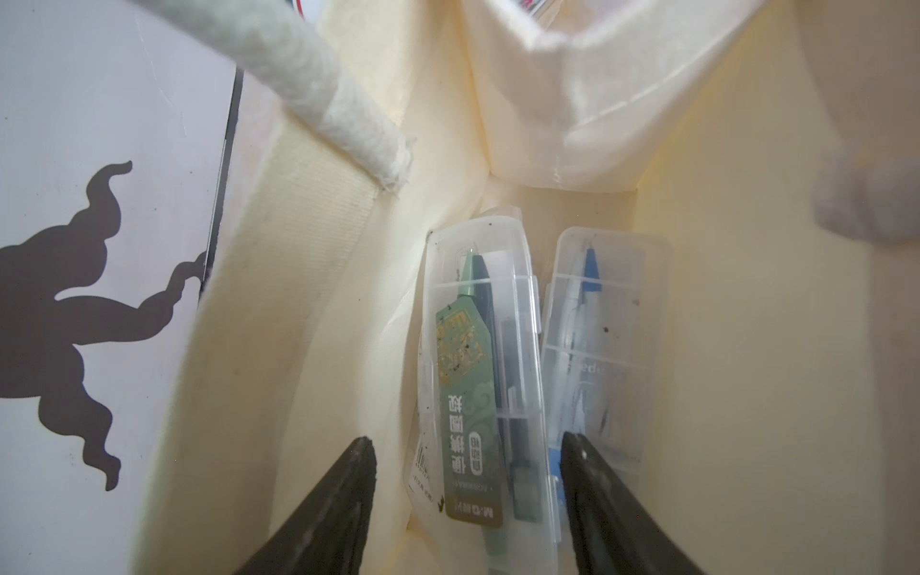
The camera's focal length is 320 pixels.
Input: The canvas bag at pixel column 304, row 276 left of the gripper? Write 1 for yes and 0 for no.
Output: 1
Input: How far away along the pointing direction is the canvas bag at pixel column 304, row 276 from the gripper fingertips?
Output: 6mm.
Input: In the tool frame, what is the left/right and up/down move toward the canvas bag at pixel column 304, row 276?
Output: 38mm left / 53mm up.
